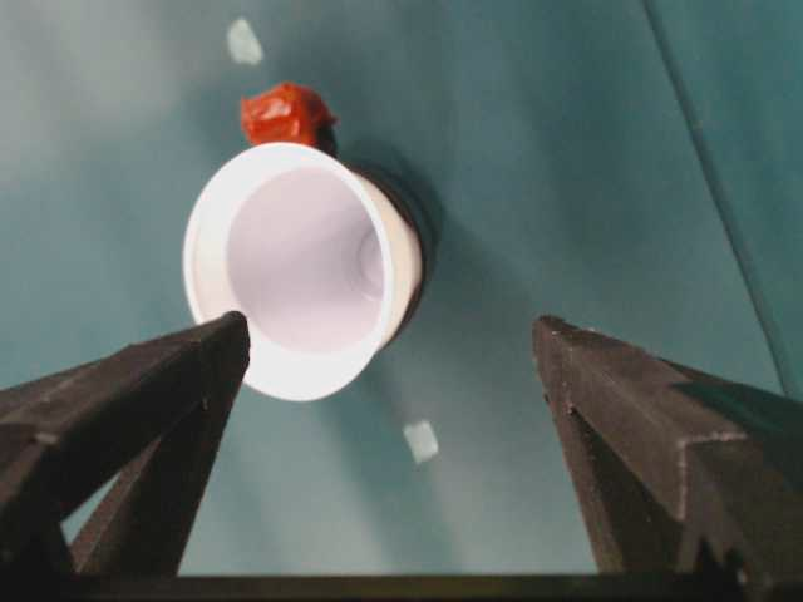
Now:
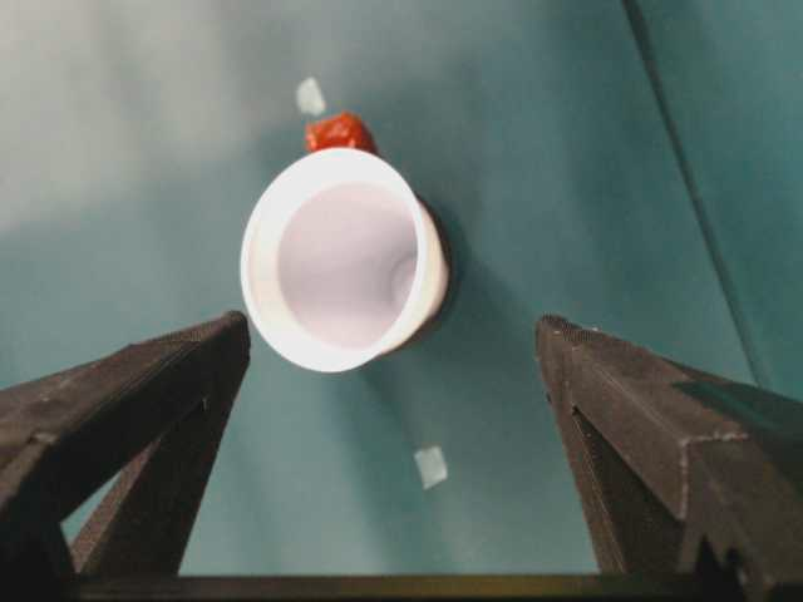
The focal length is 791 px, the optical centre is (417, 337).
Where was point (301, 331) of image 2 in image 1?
[263, 343]
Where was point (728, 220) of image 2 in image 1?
[731, 155]
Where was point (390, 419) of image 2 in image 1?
[373, 397]
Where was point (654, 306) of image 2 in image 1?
[651, 257]
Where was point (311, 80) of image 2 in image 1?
[244, 21]
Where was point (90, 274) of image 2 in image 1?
[29, 264]
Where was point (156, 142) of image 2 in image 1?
[77, 109]
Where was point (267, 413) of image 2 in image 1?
[242, 400]
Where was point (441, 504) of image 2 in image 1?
[434, 481]
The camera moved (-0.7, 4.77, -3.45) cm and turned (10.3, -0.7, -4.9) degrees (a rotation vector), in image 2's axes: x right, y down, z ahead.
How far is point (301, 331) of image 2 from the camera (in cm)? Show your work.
Same point in image 1: (263, 343)
Lens distortion: small
Corrected for the turn = (263, 343) rotated by (-10.3, 0.7, 4.9) degrees = (265, 474)
Parallax in y = 474 − 331 = 143 px
Pixels from centre = 474 − 337 = 137 px
Depth = (focal length × move down − pixels from centre × move ahead) / parallax = (791 × 4.77 − 137 × (-3.45)) / 143 = (3773.07 − (-472.65)) / 143 = 4245.72 / 143 = 29.7 cm
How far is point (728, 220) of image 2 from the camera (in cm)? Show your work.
Same point in image 1: (731, 155)
Lens distortion: small
Corrected for the turn = (731, 155) rotated by (-10.3, 0.7, 4.9) degrees = (744, 327)
Parallax in y = 327 − 220 = 107 px
Pixels from centre = 327 − 337 = -10 px
Depth = (focal length × move down − pixels from centre × move ahead) / parallax = (791 × 4.77 − (-10) × (-3.45)) / 107 = (3773.07 − 34.5) / 107 = 3738.57 / 107 = 34.9 cm
